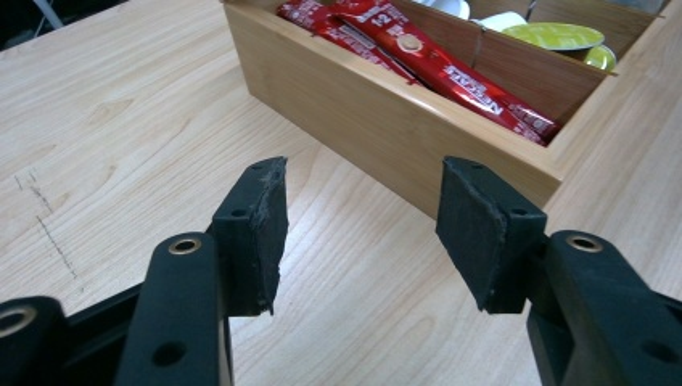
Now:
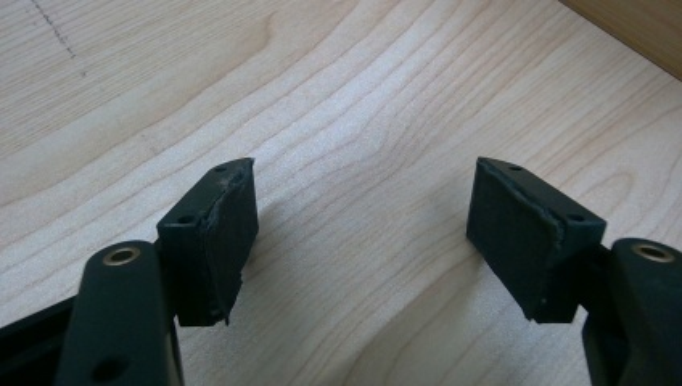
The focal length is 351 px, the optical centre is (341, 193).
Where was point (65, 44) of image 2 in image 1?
[70, 268]
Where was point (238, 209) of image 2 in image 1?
on the gripper
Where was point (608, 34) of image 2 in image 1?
[426, 212]
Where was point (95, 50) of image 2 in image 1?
[90, 270]
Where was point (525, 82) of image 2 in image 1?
[371, 256]
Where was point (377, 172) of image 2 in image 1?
[272, 339]
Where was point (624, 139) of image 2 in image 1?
[434, 290]
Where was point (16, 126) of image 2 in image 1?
hidden
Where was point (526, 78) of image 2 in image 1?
[372, 253]
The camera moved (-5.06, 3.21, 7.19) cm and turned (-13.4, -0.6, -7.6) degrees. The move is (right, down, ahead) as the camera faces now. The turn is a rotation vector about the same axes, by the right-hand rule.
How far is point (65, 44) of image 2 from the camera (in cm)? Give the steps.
Same point in image 1: (70, 268)
Lens distortion: small
With the camera's turn undone = (70, 268) rotated by (13.4, 0.6, 7.6) degrees = (77, 149)
Shift in y = 149 − 44 = 105 px
Pixels from centre = 149 − 193 = -44 px
Depth = (focal length × move down − pixels from centre × move ahead) ÷ shift = (351 × 3.21 − (-44) × 7.19) ÷ 105 = (1126.71 − (-316.36)) ÷ 105 = 1443.07 ÷ 105 = 13.7 cm
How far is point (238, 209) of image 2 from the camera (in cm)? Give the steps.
Same point in image 1: it moves with the camera, so can't triangulate
Estimated depth ≈ 8.1 cm
